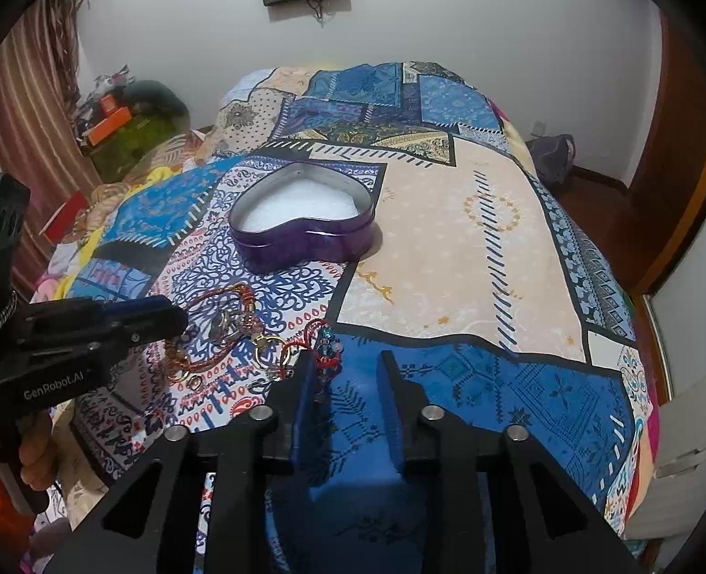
**Question:** pixel column 546, row 113 further than 70cm from cam
**Answer:** Yep

**Question:** Compute the depth of pixel column 254, row 437 in camera coordinates. (Unit: centimetres) Roughly is fine. Number only.
**Answer:** 6

**Question:** Is pixel column 152, row 350 farther from the camera than pixel column 133, row 271, or is it the other way around?
**Answer:** pixel column 133, row 271

**Question:** Which one is closer to the lens, pixel column 449, row 368 or pixel column 185, row 294, in this image?
**Answer:** pixel column 449, row 368

**Question:** Roughly how far is pixel column 254, row 437 from pixel column 546, row 113 in the actual scene, in centimetres? Roughly is fine. Number only.
**Answer:** 183

